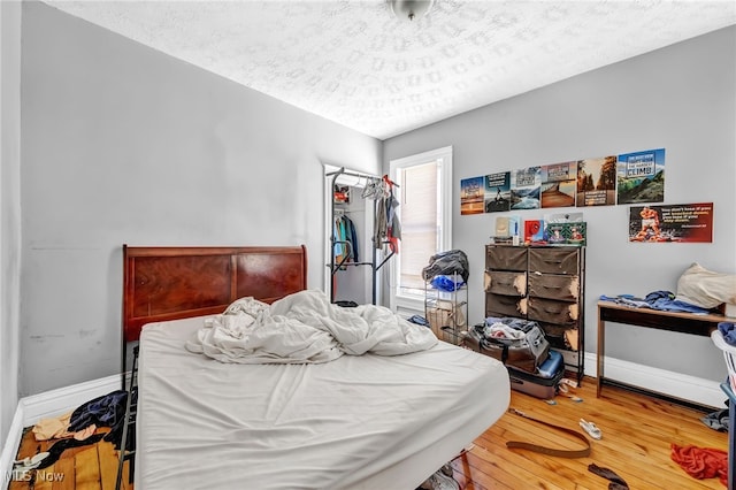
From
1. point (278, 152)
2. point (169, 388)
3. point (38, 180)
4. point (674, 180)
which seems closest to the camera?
point (169, 388)

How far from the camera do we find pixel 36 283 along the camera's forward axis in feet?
6.20

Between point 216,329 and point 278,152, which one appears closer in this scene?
point 216,329

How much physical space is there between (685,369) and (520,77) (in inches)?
102

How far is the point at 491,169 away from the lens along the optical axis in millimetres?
3207

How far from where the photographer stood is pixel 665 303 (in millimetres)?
2109

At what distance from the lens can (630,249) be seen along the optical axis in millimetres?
2422

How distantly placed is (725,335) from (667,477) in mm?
796

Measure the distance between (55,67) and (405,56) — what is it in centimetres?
234

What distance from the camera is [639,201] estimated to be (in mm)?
2369

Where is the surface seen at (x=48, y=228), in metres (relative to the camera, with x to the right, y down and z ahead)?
(-2.00, -0.10, 1.93)

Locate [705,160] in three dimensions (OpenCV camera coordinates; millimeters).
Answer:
(2347, -588, 2137)

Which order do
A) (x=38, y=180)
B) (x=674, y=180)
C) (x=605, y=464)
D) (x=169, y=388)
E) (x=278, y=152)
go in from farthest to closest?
(x=278, y=152) > (x=674, y=180) > (x=38, y=180) > (x=605, y=464) > (x=169, y=388)

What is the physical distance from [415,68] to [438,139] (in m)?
1.23

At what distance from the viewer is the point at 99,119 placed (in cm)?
211

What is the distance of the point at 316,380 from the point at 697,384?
8.76ft

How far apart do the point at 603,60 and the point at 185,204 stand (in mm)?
3566

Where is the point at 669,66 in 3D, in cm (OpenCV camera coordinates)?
(223, -132, 227)

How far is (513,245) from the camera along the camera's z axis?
2832mm

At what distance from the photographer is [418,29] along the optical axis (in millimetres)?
2074

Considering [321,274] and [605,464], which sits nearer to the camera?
[605,464]

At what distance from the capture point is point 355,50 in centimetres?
230

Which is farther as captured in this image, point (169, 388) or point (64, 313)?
point (64, 313)
